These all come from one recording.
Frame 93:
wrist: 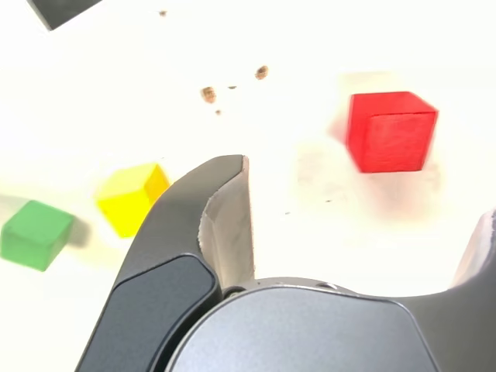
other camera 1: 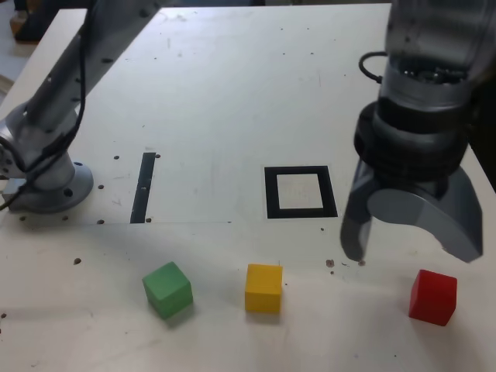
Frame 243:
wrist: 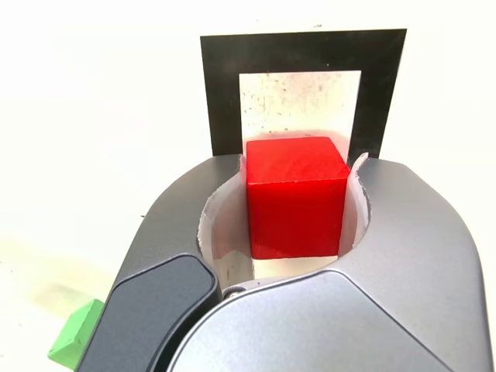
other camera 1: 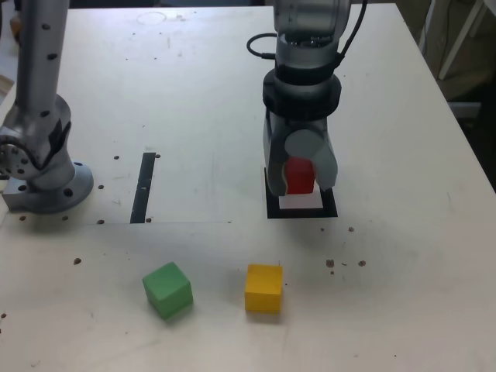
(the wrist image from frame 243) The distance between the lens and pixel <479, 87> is 15.2 centimeters.
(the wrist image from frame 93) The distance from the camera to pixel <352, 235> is 27.8 centimeters.
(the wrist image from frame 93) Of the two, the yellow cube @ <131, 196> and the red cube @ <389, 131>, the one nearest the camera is the red cube.
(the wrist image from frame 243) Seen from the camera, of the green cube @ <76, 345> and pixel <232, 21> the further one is the green cube @ <76, 345>.
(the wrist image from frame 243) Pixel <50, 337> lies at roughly 30.4 centimeters from the camera.
